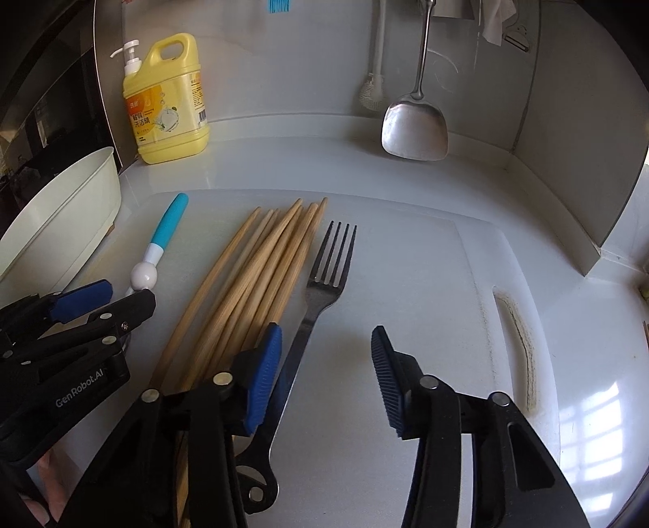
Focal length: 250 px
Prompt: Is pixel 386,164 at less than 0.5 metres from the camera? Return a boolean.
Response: True

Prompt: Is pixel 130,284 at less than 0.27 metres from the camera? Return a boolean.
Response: True

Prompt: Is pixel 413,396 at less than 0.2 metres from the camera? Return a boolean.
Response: True

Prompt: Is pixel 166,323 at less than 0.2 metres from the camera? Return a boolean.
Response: True

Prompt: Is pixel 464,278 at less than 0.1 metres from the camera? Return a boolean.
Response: False

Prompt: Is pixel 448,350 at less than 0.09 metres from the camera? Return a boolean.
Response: False

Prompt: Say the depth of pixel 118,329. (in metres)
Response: Looking through the camera, pixel 118,329 is about 0.092 metres away.

